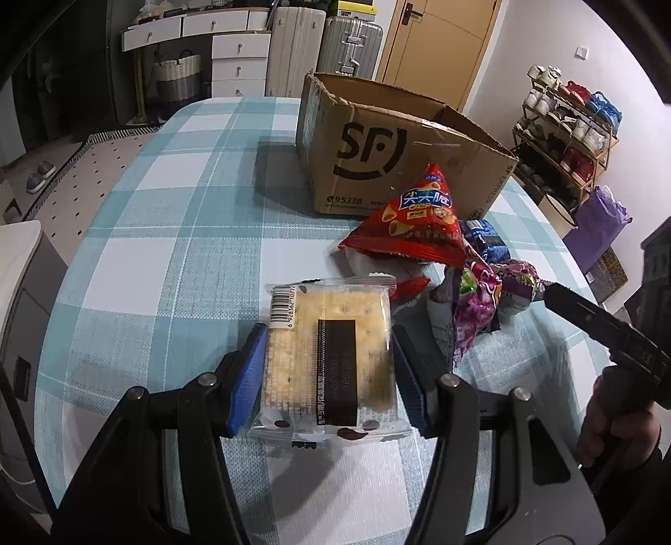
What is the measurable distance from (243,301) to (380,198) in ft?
0.463

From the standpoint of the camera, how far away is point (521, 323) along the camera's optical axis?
196mm

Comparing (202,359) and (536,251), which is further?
(536,251)

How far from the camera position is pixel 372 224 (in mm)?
177

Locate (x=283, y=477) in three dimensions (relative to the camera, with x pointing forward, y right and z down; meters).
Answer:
(0.102, -0.024, 0.116)

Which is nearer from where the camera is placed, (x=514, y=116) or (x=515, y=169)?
(x=515, y=169)

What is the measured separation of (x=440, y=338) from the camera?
16.2 cm

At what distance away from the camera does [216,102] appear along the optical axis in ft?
1.322

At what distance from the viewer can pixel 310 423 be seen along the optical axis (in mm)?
91

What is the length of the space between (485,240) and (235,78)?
1619 millimetres

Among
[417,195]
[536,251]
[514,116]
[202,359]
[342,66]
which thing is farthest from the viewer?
[514,116]

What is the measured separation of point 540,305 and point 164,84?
191.2 cm

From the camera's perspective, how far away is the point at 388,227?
0.546 feet

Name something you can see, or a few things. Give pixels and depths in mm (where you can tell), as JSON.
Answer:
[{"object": "red triangular chip bag", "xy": [415, 222], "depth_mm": 155}, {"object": "wooden door", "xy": [440, 42]}, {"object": "shoe rack", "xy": [566, 126]}, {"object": "clear cracker pack", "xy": [329, 356]}, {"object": "open cardboard SF box", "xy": [378, 155], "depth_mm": 184}, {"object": "purple snack bag", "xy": [478, 306], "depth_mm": 146}]

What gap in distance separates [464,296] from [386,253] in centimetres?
6.3

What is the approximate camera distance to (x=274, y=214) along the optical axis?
224 mm

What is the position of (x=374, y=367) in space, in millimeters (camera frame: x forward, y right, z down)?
(105, 20, 45)

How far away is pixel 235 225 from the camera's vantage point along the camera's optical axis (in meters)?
0.208
